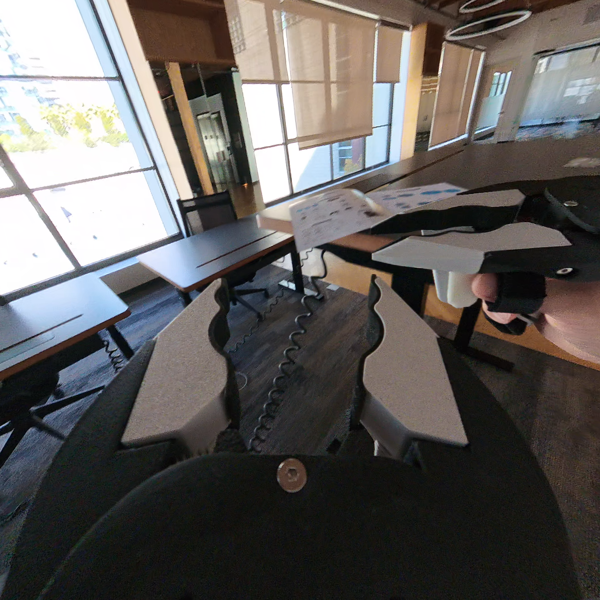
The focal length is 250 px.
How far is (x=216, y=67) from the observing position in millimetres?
2540

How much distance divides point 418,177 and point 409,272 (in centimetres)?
45.2

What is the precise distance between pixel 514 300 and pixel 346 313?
6.621ft

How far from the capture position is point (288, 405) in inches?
58.87

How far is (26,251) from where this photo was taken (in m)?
2.434

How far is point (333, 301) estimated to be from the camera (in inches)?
91.21

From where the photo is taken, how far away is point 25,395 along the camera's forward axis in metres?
1.202

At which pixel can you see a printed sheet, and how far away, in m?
[331, 217], 0.496 m

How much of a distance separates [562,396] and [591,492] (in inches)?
18.68

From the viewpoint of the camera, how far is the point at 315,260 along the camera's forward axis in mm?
3079

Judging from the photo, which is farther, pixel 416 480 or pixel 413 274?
pixel 413 274

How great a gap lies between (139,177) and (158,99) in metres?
0.948

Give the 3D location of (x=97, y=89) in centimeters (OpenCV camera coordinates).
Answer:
(-197.3, -204.9, 244.7)

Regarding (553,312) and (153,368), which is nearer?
(153,368)

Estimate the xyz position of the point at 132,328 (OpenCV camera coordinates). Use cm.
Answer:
(-157.0, 26.4, 235.3)

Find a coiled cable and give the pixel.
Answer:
(285, 350)

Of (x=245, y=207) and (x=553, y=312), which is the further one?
(x=245, y=207)

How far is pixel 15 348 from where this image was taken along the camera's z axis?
3.264ft

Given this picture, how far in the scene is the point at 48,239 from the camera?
2.520 meters
